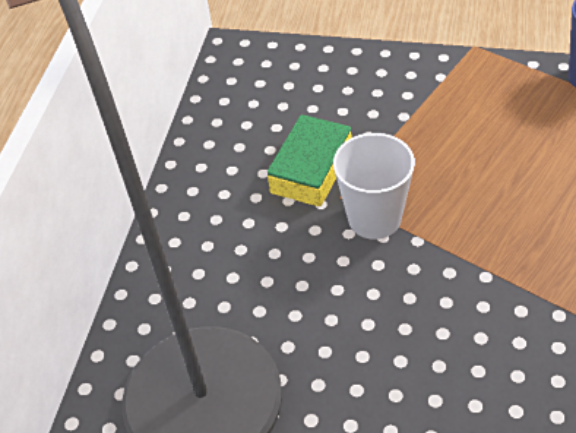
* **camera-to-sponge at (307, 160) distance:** 1133mm.
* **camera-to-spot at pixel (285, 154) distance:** 1143mm.
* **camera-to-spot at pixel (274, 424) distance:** 947mm.
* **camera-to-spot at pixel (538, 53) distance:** 1282mm.
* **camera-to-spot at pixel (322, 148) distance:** 1144mm.
